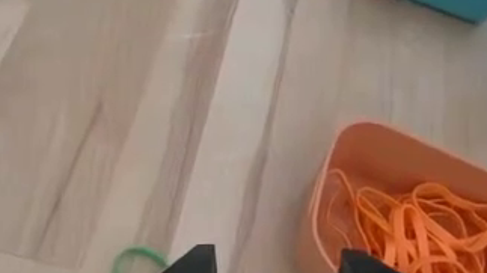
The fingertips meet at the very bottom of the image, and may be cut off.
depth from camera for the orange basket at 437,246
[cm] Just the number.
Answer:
30.2
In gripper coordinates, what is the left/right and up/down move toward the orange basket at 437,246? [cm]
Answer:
right by 11.4 and down by 8.9
